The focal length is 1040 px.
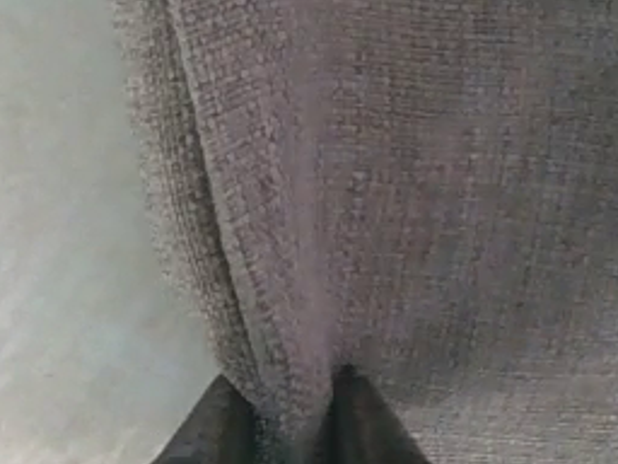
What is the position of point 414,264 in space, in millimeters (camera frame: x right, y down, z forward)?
(15, 5, 145)

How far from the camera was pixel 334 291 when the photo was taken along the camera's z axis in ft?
0.47

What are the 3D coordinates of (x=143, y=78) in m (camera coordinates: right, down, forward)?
(-0.020, -0.018, 0.126)

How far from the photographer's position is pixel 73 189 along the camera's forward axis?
0.14m

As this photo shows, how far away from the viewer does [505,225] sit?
0.474 ft

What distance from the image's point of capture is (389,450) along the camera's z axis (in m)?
0.11

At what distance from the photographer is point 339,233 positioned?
14.0cm

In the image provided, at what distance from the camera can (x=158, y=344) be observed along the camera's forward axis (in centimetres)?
14.7

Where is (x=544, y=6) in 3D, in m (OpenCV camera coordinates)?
(0.030, -0.029, 0.136)

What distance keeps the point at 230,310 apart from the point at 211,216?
0.01m

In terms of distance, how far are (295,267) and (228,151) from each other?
0.059 ft

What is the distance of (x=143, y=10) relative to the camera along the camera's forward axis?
12.3 cm

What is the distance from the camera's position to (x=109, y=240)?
0.464ft

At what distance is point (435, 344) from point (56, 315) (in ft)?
0.17

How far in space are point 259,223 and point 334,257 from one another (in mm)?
18

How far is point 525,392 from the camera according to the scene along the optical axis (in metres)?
0.15
